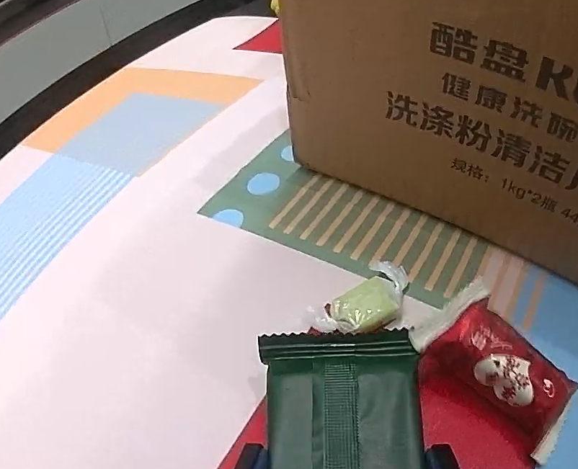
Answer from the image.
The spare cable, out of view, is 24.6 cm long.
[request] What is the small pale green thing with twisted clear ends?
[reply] It looks like a wrapped candy.
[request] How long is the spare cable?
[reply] The spare cable is 24.6 cm long.
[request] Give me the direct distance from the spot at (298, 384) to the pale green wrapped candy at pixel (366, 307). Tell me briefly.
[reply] 4.6 centimetres
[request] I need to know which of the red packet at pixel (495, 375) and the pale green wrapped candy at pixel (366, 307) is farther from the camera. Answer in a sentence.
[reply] It's the pale green wrapped candy.
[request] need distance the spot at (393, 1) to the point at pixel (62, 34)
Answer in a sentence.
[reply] They're about 123.8 centimetres apart.
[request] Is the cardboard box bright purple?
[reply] No, it's brown.
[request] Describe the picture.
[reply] A dark green packet, a pale green wrapped candy and a red wrapped packet lie on a colourful patterned surface near a brown cardboard box with Chinese writing.
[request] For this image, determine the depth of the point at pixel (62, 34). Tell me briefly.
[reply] Roughly 104.5 centimetres.
